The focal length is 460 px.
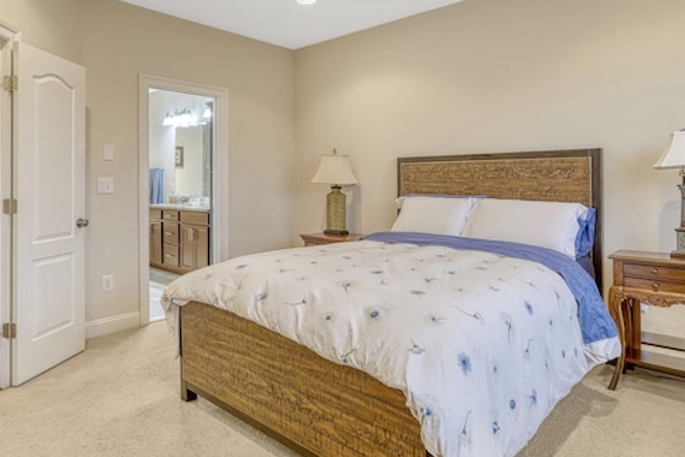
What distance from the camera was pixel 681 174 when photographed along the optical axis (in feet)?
8.71

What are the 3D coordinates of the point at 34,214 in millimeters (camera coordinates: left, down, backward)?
(1839, -86, -2701)

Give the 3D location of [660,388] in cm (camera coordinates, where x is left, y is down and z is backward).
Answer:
(-180, 90, -272)

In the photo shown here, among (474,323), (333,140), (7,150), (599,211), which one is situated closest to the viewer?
(474,323)

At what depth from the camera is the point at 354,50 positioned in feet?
14.2

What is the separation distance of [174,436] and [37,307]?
134 cm

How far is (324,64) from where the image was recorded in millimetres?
4589

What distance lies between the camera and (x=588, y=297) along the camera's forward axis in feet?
7.79

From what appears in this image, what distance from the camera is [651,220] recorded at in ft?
9.44

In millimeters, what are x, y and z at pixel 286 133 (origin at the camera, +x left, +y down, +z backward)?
(591, -1000, -4833)

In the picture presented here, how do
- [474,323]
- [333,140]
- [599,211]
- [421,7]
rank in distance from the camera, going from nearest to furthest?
[474,323]
[599,211]
[421,7]
[333,140]

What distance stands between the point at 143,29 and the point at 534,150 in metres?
3.15

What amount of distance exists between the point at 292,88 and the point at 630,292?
11.8 ft

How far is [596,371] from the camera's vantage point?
297 cm

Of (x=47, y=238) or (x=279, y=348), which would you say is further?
(x=47, y=238)

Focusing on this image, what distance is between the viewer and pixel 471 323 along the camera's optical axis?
5.01ft

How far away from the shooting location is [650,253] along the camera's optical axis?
8.89 feet

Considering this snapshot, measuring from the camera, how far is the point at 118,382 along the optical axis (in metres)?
2.68

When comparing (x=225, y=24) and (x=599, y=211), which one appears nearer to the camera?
(x=599, y=211)

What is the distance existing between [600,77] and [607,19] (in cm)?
36

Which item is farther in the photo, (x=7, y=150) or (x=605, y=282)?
(x=605, y=282)

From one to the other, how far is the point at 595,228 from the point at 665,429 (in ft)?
4.04

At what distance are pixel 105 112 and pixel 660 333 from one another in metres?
4.10
